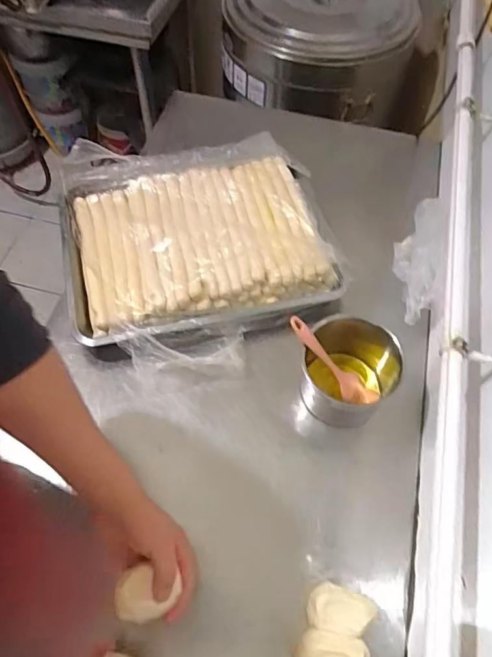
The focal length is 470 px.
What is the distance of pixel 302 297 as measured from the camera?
2.445ft

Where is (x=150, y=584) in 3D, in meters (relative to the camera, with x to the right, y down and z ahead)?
(-0.095, 0.255, 0.472)

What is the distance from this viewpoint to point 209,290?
73.9 centimetres

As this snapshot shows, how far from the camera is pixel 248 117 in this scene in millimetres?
1119

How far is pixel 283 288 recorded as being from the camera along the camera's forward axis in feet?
2.506

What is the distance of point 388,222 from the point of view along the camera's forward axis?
3.845ft

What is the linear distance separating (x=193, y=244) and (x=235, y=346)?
0.604 feet

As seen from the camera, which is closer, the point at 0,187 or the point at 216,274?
the point at 216,274

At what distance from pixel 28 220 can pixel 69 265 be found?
52.70 inches

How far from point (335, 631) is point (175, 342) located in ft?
1.369

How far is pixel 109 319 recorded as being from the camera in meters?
0.717

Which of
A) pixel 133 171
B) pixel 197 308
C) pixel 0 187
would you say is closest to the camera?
pixel 197 308

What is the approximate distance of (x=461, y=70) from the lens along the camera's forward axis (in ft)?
2.846

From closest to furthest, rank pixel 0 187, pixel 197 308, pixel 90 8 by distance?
pixel 197 308 → pixel 90 8 → pixel 0 187

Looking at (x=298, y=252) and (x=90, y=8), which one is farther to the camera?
(x=90, y=8)

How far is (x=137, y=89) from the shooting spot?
1.629 metres

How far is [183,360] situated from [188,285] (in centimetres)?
13.0

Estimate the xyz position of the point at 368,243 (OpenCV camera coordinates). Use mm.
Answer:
(318, -220, 1229)

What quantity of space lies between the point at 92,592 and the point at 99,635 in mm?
60

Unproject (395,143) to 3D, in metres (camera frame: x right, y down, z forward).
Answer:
(0.332, -0.408, 1.050)

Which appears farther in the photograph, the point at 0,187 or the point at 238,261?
the point at 0,187

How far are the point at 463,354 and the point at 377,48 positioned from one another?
0.919m

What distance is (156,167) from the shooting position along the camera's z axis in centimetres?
88.1
